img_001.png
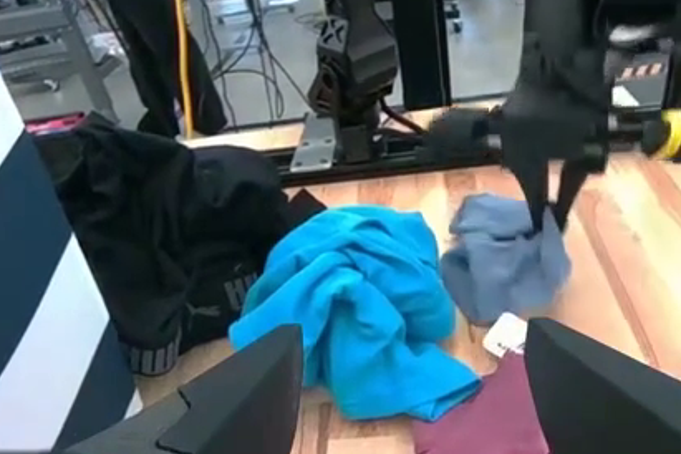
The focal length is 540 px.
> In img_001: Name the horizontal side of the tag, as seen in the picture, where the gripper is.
left
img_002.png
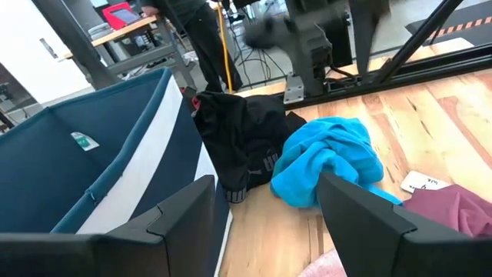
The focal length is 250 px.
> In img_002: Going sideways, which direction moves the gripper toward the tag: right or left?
left
